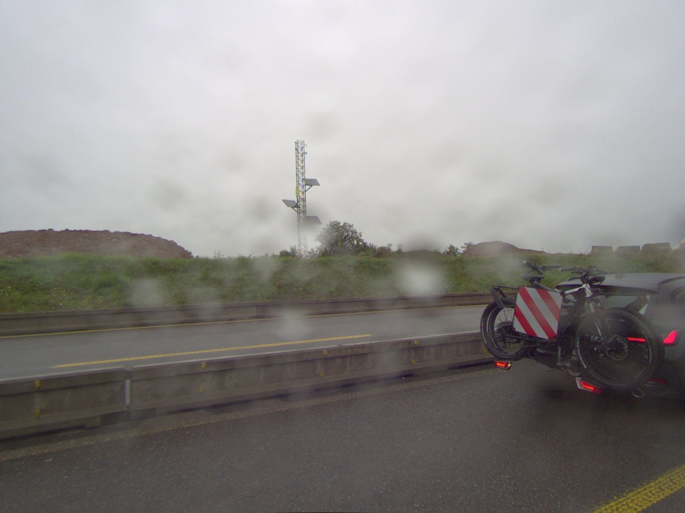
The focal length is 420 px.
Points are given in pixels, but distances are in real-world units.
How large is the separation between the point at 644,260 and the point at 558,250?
4557 centimetres

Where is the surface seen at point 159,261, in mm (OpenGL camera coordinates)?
(-8518, -216, -19230)

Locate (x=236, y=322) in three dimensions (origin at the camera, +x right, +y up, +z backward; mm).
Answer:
(-2820, -1692, -11064)

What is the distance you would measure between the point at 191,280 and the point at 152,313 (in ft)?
26.2

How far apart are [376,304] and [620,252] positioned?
3731cm

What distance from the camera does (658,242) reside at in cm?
5283

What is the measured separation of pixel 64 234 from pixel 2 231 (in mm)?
3714

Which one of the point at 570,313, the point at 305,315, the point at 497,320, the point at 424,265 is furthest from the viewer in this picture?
the point at 424,265

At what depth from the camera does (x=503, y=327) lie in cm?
457

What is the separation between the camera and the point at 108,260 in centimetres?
1846

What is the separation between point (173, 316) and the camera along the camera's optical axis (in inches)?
434

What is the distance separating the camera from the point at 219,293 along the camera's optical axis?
18.3 meters

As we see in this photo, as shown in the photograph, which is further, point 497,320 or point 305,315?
point 305,315

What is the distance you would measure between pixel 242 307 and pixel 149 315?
255 centimetres

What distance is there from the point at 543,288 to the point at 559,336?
474 mm

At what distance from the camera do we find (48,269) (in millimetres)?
16707

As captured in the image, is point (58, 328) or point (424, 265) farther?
point (424, 265)

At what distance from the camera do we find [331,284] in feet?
70.7

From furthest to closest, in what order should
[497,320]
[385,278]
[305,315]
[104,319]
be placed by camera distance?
[385,278], [305,315], [104,319], [497,320]

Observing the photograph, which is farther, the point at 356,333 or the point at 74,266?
the point at 74,266

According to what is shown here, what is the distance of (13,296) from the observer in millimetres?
14458

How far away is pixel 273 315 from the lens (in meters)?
12.6

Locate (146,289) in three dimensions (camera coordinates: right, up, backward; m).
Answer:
(-8.13, -1.32, -17.11)
